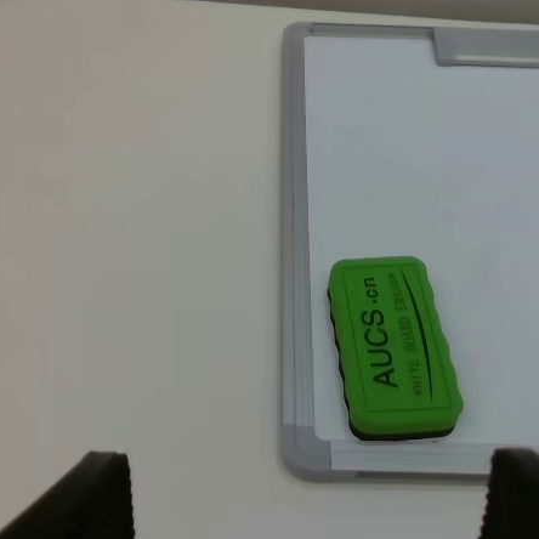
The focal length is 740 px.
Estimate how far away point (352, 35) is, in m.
0.570
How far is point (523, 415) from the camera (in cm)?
38.9
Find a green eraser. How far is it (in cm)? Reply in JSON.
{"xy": [401, 390], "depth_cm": 36.7}
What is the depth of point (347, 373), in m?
0.375
